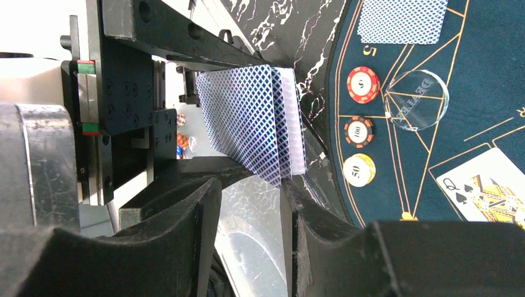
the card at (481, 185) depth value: 9.8 in
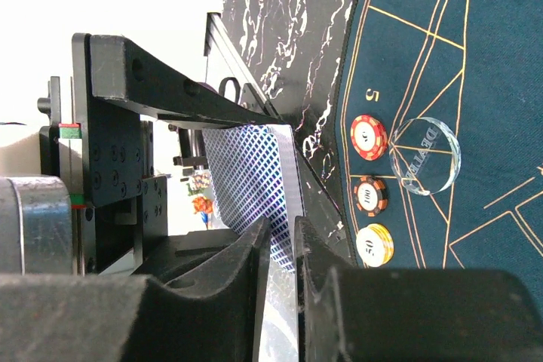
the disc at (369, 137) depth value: 12.2 in
